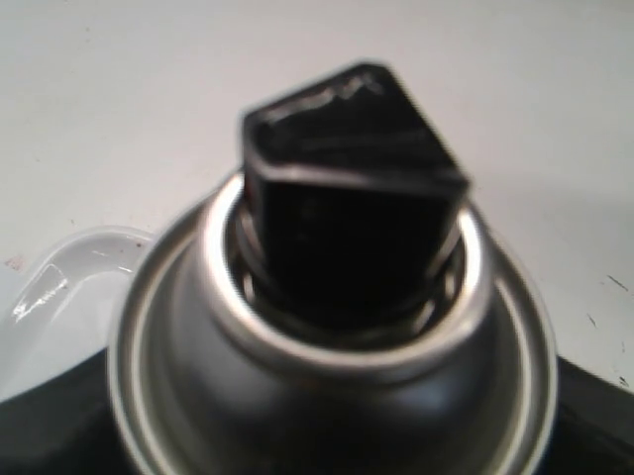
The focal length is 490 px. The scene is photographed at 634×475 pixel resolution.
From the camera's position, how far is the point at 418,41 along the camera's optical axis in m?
0.34

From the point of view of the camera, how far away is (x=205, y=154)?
0.26 meters

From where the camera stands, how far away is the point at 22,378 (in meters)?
0.19

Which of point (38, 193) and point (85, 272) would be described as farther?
point (38, 193)

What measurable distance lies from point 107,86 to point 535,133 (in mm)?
256

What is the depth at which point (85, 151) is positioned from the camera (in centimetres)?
26.1

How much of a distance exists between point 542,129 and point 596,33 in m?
0.12

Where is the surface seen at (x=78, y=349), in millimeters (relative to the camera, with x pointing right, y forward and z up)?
(-94, 196, -54)

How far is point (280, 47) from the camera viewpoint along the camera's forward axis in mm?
325

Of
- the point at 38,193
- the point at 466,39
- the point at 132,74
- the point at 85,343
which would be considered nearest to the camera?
the point at 85,343

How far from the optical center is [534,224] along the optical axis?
0.824ft

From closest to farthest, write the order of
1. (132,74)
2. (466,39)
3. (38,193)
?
(38,193) → (132,74) → (466,39)

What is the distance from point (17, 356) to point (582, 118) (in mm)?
323

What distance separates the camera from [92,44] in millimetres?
315

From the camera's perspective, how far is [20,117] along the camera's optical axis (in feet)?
0.90

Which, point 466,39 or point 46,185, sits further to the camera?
point 466,39

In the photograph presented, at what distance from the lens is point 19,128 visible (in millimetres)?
269

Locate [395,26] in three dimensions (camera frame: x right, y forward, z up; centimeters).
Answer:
(5.7, 34.8, 13.5)

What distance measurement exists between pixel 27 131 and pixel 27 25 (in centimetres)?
10.2

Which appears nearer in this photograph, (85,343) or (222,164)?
(85,343)

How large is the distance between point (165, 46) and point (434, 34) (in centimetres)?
18.4

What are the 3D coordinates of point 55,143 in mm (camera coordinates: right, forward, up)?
(-139, 263, 38)

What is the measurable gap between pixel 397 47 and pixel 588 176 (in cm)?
14.6
